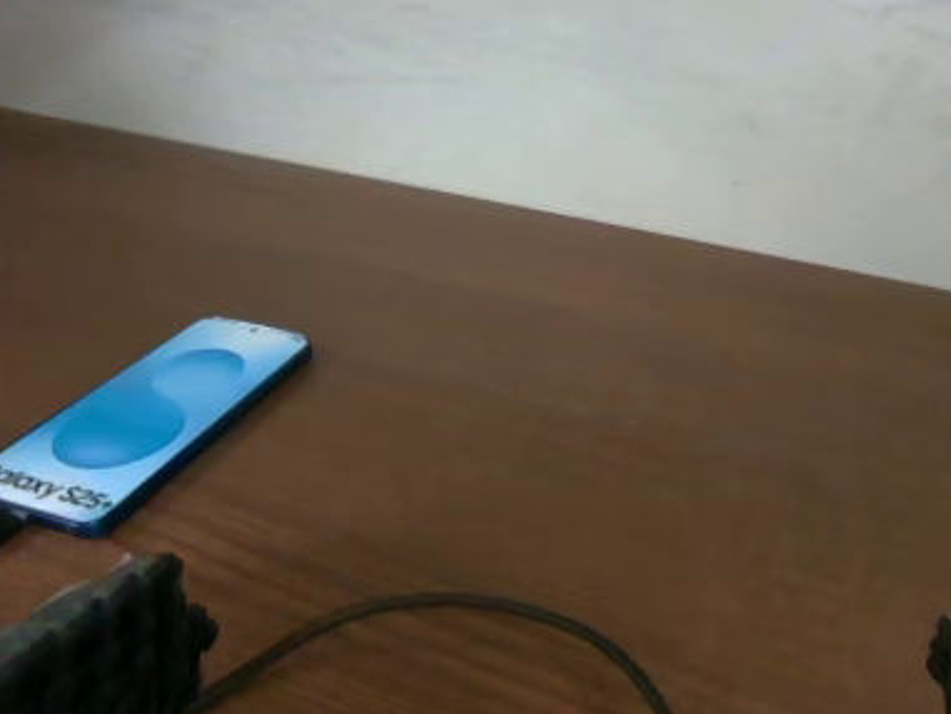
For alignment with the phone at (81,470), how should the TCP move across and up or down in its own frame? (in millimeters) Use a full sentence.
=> The sideways and vertical offset from the gripper's axis to the phone at (81,470) is 218mm to the left and 138mm down.
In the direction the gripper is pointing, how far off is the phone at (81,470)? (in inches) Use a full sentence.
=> For the fingertips to be even with the phone at (81,470), the arm must advance 8.4in.
